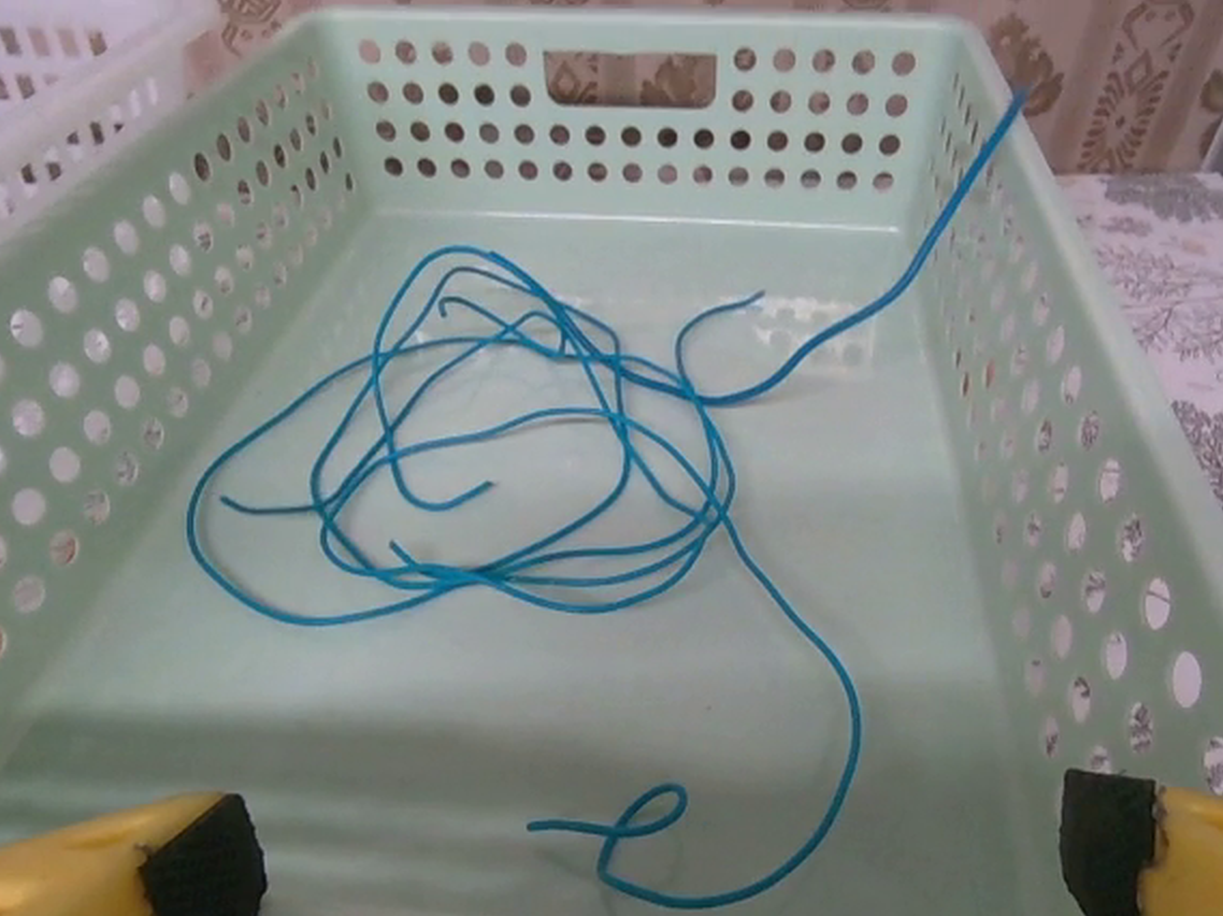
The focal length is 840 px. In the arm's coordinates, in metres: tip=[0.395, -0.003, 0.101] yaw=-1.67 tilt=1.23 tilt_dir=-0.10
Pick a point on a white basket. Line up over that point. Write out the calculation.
White basket: pixel (46, 29)
Going straight down, the gripper lands: below the picture
Gap right in the picture ≈ -0.200 m
Gap up in the picture ≈ 0.269 m
Picture right, in the arm's axes = (cos(yaw), sin(yaw)) = (cos(-1.67), sin(-1.67)) = (-0.099, -0.995)
Picture up, in the arm's axes = (-sin(yaw), cos(yaw)) = (0.995, -0.099)
Move = gap right × picture right + gap up × picture up = -0.200 × (-0.099, -0.995) + 0.269 × (0.995, -0.099) = (0.287, 0.172) m
Target = tip + move = (0.395, -0.003) + (0.287, 0.172) = (0.682, 0.169) m
Distance to move = √(0.287² + 0.172²) = 0.335 m
Already lined up (within 0.02 m)? 0.335 ≥ 0.02, so no
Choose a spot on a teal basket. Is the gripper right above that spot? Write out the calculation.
Teal basket: pixel (979, 502)
Going straight down, the gripper lands: below the picture
Gap right in the picture ≈ 0.087 m
Gap up in the picture ≈ 0.122 m
Picture right, in the arm's axes = (cos(yaw), sin(yaw)) = (cos(-1.67), sin(-1.67)) = (-0.099, -0.995)
Picture up, in the arm's axes = (-sin(yaw), cos(yaw)) = (0.995, -0.099)
Move = gap right × picture right + gap up × picture up = 0.087 × (-0.099, -0.995) + 0.122 × (0.995, -0.099) = (0.113, -0.099) m
Target = tip + move = (0.395, -0.003) + (0.113, -0.099) = (0.508, -0.102) m
Distance to move = √(0.113² + (-0.099)²) = 0.150 m
Lined up (within 0.02 m)? 0.150 ≥ 0.02, so no
